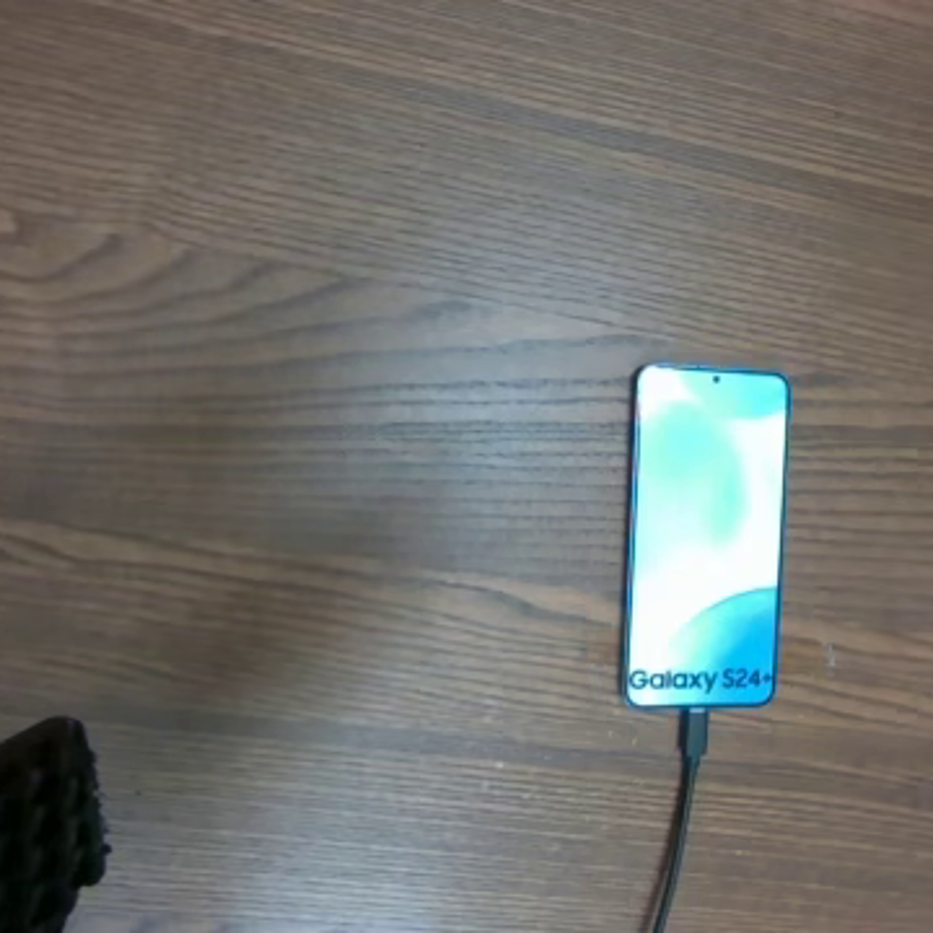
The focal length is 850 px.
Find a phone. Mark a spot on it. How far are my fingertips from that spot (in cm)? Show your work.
Where the fingertips would meet: at (496, 766), depth ≈ 9.5 cm
Phone: at (714, 413), depth ≈ 38.6 cm
Ahead = object depth - fingertip depth = 38.6 - 9.5 = 29.1 cm
Right of the fingertips ≈ 9.7 cm
Down from the fingertips ≈ -5.9 cm
Distance = sqrt(ahead^2 + right^2 + down^2) = sqrt(29.1^2 + 9.7^2 + (-5.9)^2) = 31.2 cm
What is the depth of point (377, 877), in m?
0.373
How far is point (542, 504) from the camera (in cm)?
38.1
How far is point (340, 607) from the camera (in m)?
0.366
